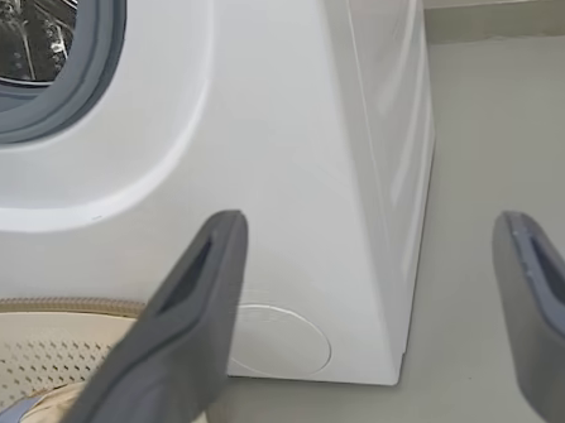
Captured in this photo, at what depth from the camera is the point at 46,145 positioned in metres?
0.51

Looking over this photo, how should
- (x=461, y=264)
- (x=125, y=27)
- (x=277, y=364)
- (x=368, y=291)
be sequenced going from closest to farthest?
(x=125, y=27) → (x=368, y=291) → (x=277, y=364) → (x=461, y=264)

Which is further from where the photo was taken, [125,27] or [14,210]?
[14,210]

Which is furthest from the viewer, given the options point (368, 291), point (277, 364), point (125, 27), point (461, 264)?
point (461, 264)

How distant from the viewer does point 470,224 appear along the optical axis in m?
0.73

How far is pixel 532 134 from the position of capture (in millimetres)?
840

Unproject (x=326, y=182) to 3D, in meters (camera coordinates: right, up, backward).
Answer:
(0.032, 0.020, -0.432)

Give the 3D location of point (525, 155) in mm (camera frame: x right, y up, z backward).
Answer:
(326, 72, -809)

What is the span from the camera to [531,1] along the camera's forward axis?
1.01 meters

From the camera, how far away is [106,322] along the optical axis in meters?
0.58

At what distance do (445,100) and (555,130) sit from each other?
18.6 cm

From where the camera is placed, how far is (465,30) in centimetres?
106.2

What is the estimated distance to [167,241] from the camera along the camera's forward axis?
20.30 inches

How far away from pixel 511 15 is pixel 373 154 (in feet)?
2.37

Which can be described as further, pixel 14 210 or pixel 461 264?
pixel 461 264

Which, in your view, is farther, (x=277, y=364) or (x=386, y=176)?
(x=277, y=364)

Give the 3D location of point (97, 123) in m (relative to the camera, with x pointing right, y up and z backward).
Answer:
(-0.134, 0.066, -0.475)

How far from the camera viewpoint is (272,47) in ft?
1.22

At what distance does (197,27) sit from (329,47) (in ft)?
0.28

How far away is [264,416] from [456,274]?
246 millimetres

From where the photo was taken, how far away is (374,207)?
472 mm

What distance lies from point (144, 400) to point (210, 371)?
0.02 metres

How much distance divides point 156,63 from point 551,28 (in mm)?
850
